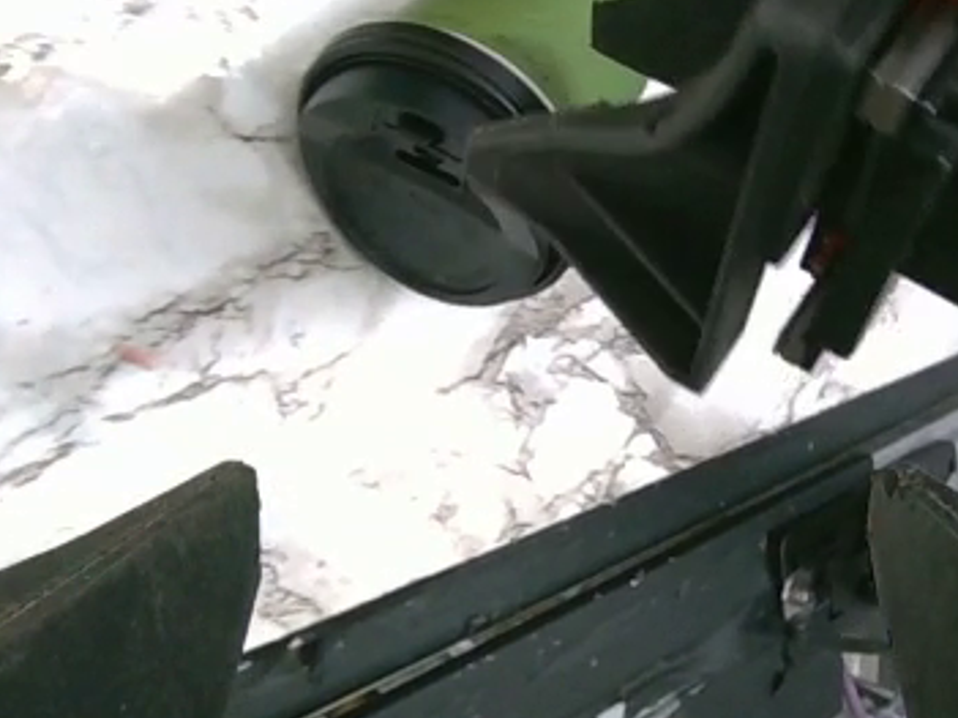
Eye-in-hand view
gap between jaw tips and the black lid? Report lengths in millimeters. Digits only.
157
